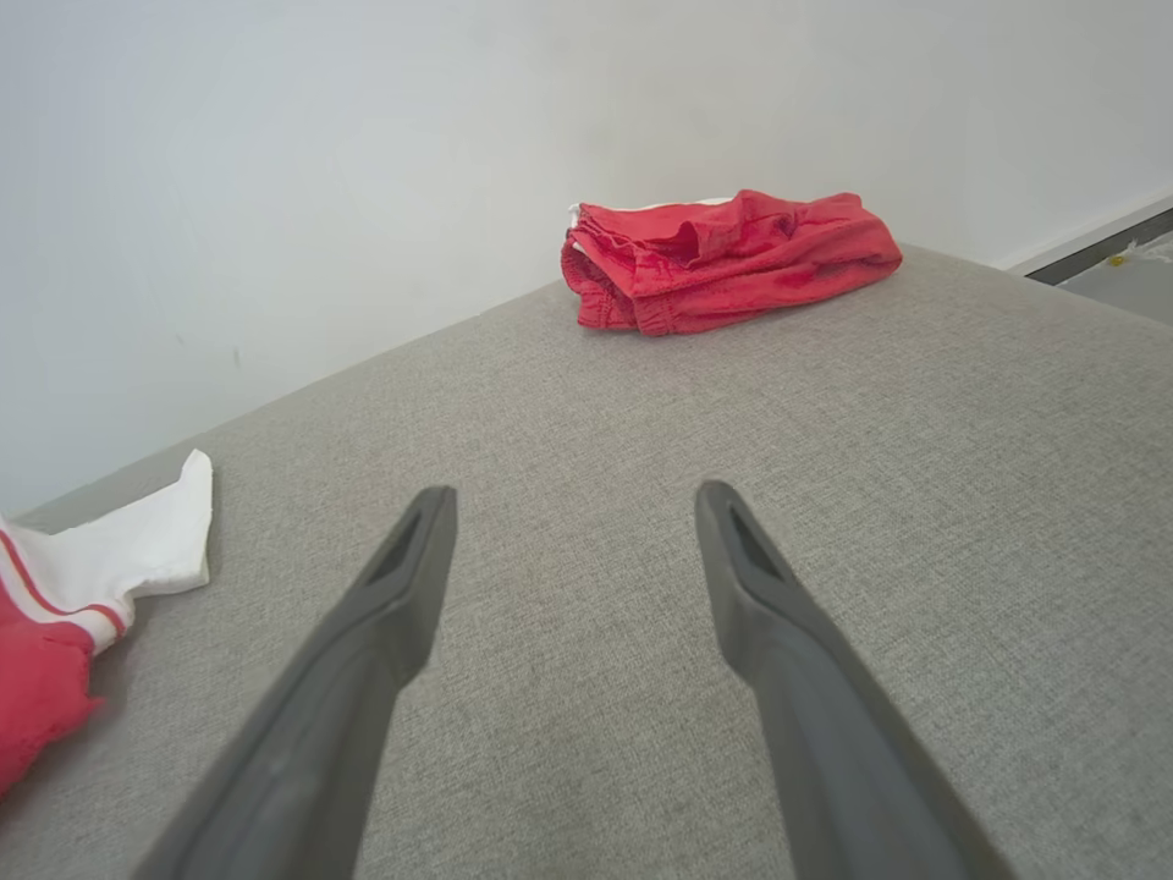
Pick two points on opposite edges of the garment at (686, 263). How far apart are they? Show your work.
Real size ≈ 18.7 cm
Opposite edges: (565, 274), (896, 245)
Size in pixels = √((896 − 565)² + (274 − 245)²) = 332 px
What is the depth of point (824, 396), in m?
0.251
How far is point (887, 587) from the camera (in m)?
0.180
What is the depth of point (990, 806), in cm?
13.3
